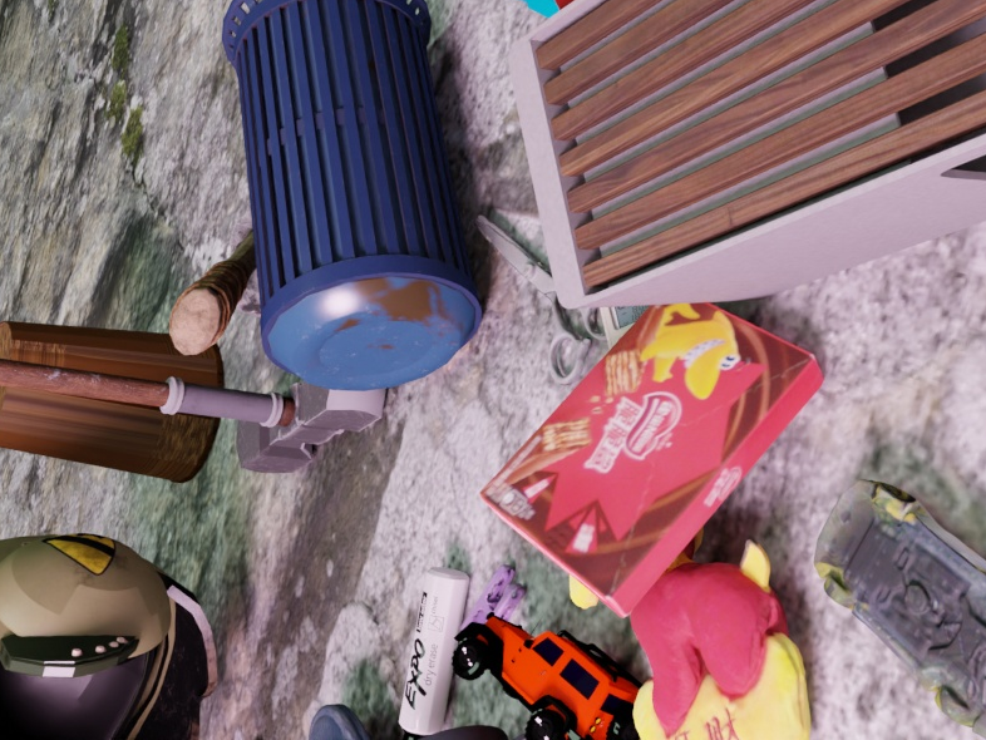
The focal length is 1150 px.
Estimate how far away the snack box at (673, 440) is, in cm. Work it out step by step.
Edges: (760, 326), (557, 566)
Real size ≈ 13.6 cm
Size in pixels = √((760 - 557)² + (566 - 326)²) = 314 px
Depth = focal length × real size / size in pixels = 1150 × 13.6 / 314 = 49.8 cm
